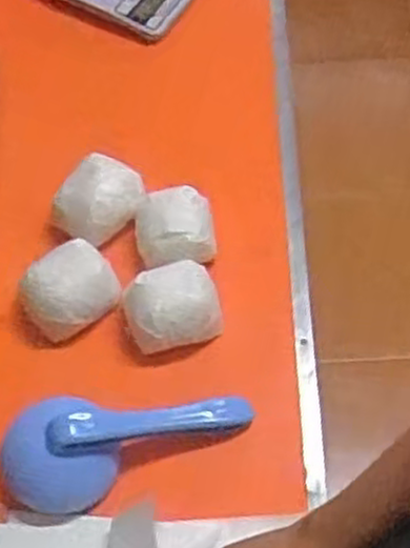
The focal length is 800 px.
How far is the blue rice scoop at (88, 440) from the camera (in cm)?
66.0
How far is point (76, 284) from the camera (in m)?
0.694
